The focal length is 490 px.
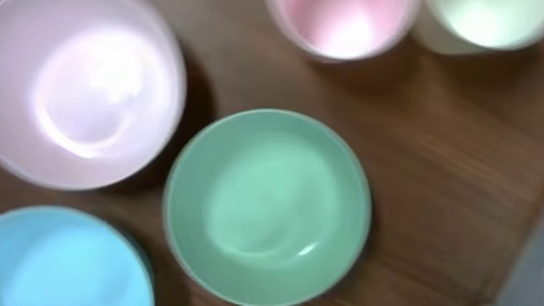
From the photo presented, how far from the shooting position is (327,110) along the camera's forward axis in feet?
1.11

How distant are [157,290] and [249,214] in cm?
8.0

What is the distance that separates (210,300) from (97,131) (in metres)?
0.14

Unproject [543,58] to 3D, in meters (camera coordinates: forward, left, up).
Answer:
(0.330, -0.196, 0.069)

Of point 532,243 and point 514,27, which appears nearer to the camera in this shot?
point 514,27

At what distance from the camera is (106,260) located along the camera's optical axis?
0.34m

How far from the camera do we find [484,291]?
0.33m

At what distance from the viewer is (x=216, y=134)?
0.33 m

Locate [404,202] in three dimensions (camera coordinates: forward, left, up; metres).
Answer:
(0.336, -0.094, -0.035)

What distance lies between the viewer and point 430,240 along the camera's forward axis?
13.19 inches

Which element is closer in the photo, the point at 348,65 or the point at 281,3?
the point at 281,3

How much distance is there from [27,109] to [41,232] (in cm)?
8.1

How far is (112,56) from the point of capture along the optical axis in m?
0.34

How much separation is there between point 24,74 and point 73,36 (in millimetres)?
38

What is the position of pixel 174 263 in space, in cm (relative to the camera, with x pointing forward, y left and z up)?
(34.4, 6.5, -7.5)

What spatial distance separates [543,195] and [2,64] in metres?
0.37

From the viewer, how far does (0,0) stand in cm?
31.5

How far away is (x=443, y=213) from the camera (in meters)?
0.33

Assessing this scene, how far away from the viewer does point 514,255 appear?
1.089 ft

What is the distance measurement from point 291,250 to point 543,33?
238 millimetres
